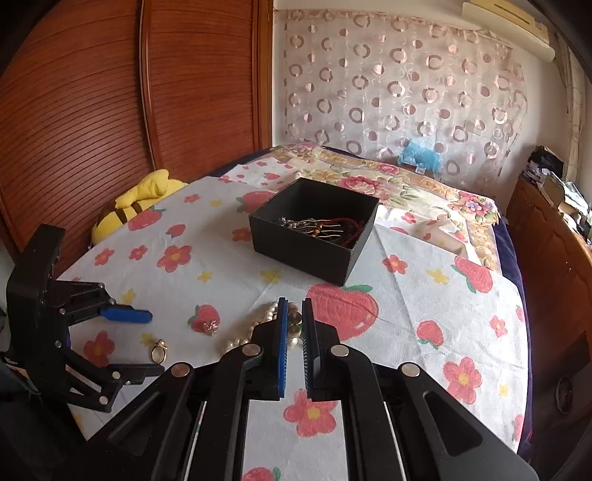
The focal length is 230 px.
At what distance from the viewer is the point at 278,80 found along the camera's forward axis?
72.80 inches

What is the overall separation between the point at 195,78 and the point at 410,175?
1282mm

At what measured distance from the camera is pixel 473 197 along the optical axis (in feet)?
3.332

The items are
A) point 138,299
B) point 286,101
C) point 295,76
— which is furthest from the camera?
point 286,101

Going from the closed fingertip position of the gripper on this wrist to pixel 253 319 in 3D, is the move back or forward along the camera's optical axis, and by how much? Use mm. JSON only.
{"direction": "forward", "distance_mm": 96}

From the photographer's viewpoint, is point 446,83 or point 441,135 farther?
point 441,135

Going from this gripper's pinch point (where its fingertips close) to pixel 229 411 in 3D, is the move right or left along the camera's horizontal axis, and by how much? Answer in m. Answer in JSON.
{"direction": "left", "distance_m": 0.019}

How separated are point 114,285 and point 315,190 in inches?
13.20

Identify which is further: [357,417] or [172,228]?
[172,228]

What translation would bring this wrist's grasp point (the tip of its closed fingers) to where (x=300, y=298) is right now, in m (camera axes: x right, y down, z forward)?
(0.006, 0.017, 0.118)

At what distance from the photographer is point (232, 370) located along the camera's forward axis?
0.216 feet

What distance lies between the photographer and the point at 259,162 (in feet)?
3.738

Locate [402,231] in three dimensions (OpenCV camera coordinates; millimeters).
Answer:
(410, -67, 803)

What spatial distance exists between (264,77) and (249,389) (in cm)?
243.5

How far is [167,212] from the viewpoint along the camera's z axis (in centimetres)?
38.4

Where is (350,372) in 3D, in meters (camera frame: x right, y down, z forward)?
(0.018, 0.041, 0.067)

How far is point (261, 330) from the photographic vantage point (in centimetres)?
9.4

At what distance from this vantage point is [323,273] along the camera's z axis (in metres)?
0.259

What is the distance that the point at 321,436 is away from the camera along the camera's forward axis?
5.40 inches

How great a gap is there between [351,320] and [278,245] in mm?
121

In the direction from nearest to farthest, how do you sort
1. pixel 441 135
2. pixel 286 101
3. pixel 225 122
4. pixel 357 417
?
pixel 357 417 → pixel 225 122 → pixel 441 135 → pixel 286 101

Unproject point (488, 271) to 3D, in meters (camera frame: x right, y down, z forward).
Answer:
(0.313, 0.035, 0.269)

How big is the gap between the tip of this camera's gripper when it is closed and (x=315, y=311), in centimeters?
11.1

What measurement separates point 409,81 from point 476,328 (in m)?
2.017

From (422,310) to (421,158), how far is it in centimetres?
190.2

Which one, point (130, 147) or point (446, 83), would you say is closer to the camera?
point (130, 147)

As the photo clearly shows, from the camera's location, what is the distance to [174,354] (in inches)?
7.39
